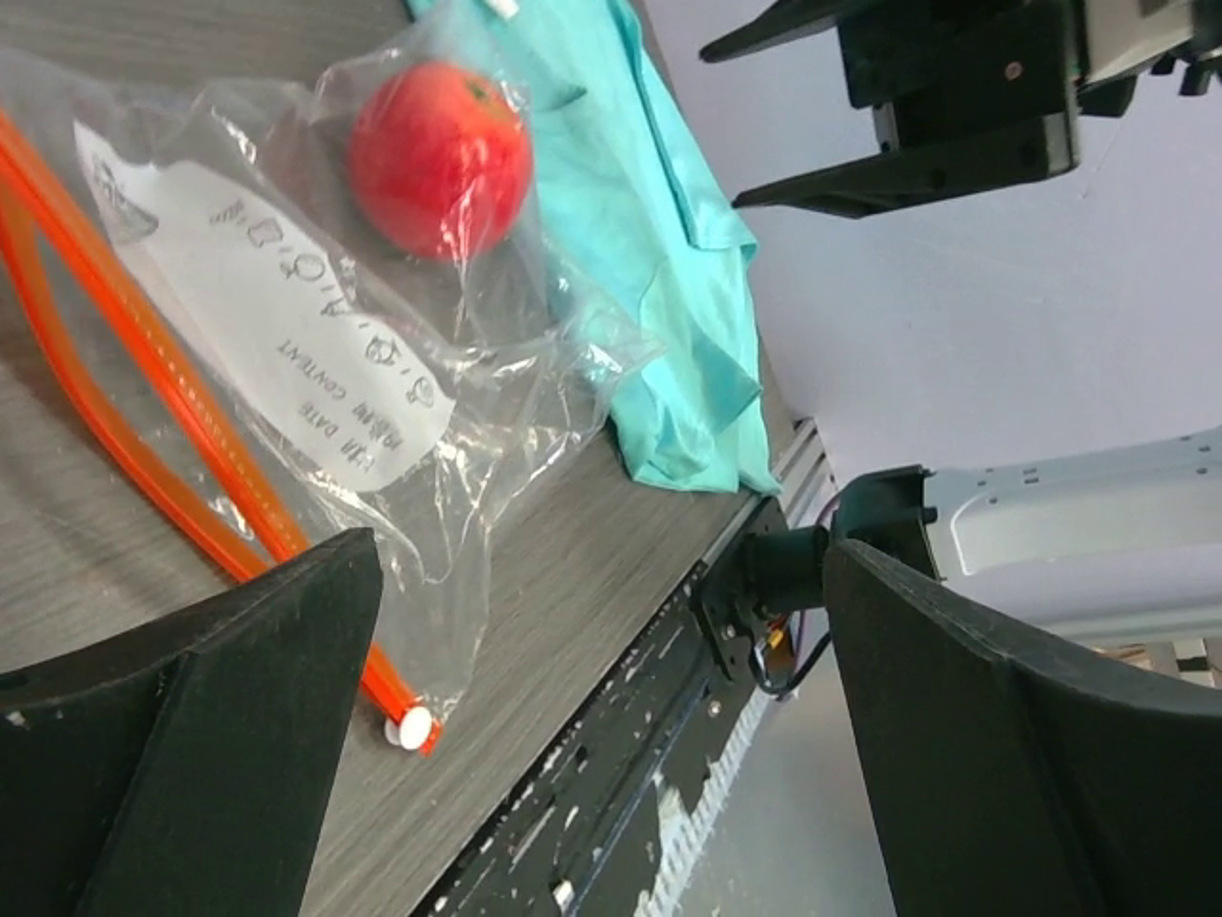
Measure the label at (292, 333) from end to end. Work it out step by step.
Physical span ≈ 13.8 cm
Endpoints: (87, 128), (419, 460)
Apparent span = sqrt((419 - 87)^2 + (460 - 128)^2) = 470 px
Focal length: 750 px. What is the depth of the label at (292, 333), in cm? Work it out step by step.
Depth = focal length * physical span / apparent span = 750 * 13.8 / 470 = 22.0 cm
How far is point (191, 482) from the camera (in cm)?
24.7
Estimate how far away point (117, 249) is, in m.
0.21
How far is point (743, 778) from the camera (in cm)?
51.5
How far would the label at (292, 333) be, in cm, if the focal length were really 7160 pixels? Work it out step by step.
Depth = focal length * physical span / apparent span = 7160 * 13.8 / 470 = 210.2 cm
